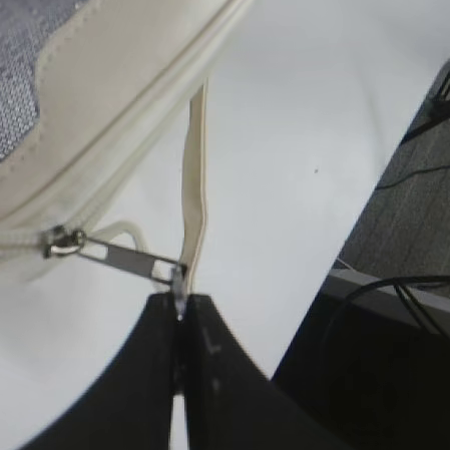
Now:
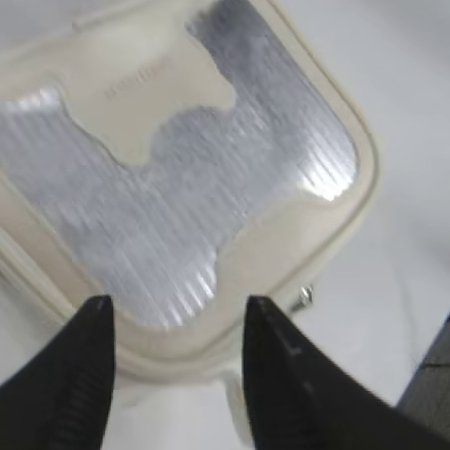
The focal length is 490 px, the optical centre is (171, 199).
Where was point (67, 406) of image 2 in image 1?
on the gripper
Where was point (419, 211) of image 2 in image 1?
out of view
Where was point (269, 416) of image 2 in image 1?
on the gripper
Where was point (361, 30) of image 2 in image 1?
out of view
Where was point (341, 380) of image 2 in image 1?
on the gripper
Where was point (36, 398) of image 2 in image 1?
on the gripper
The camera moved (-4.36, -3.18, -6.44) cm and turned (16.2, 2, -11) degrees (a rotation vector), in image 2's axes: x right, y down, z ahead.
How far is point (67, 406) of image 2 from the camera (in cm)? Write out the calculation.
In image 1: it moves with the camera, so can't triangulate
Estimated depth ≈ 7.5 cm
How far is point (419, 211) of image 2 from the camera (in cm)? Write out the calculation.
In image 1: out of view, so can't triangulate
Estimated depth ≈ 37.3 cm
